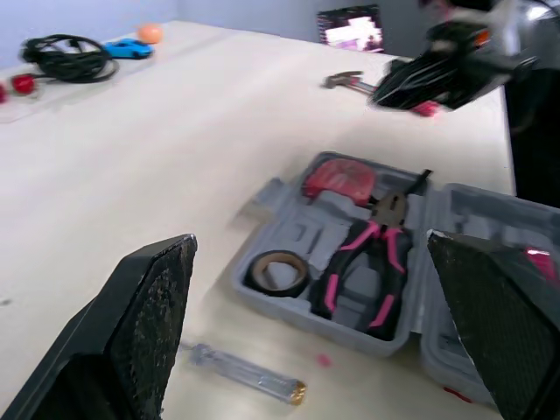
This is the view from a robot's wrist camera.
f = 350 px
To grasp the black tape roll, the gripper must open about four centimetres.
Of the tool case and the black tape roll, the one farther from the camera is the tool case.
